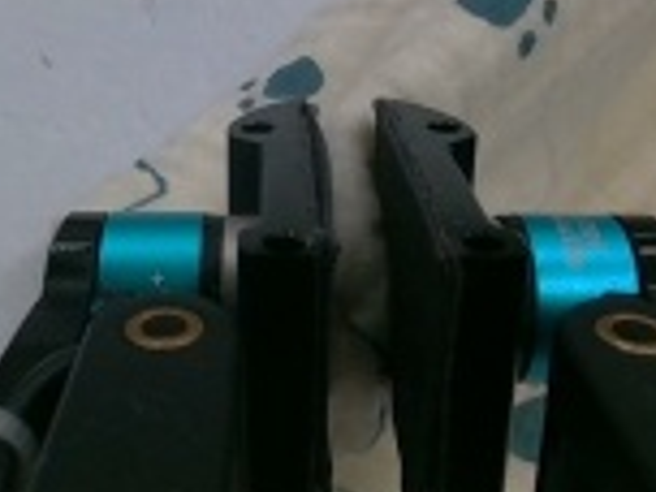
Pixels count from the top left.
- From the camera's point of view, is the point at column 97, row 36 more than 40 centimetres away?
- no
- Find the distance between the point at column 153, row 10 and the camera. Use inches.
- The camera is 7.0 inches from the point at column 153, row 10.
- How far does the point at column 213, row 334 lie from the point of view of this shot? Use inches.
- Maybe 2.8 inches.
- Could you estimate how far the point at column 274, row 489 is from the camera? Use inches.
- Maybe 3.3 inches.
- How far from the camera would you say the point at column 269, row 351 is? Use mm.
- The camera is 80 millimetres from the point at column 269, row 351.
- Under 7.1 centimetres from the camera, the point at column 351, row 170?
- no
